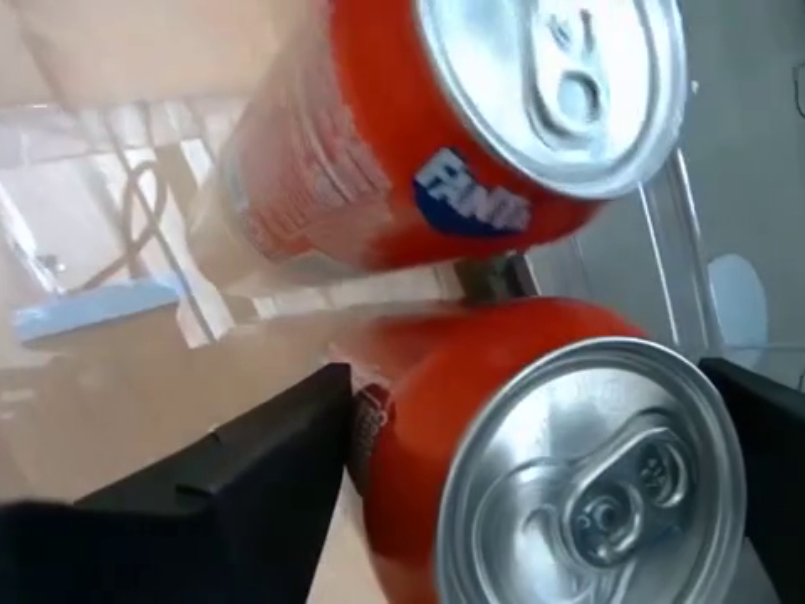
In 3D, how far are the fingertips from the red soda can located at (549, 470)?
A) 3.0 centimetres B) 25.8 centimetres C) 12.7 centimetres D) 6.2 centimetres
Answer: A) 3.0 centimetres
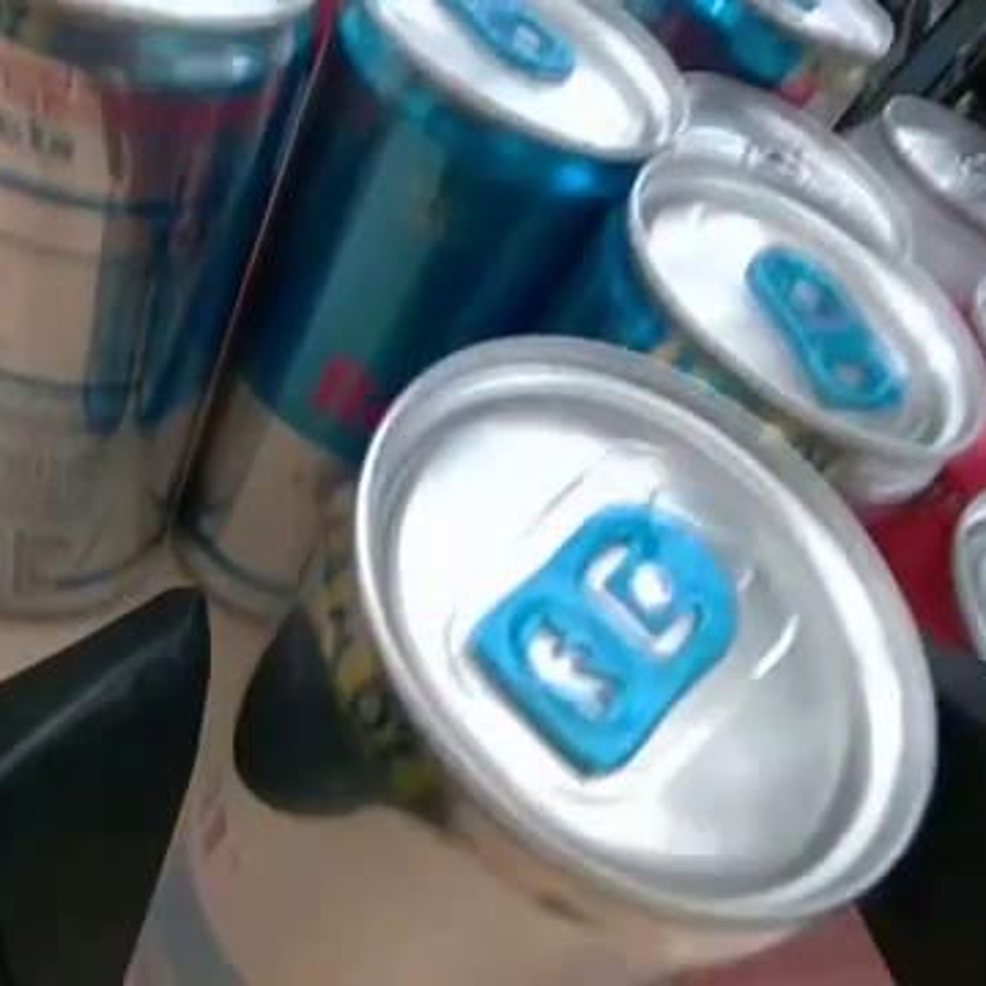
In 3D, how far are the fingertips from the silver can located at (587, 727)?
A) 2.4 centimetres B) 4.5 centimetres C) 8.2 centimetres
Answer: B) 4.5 centimetres
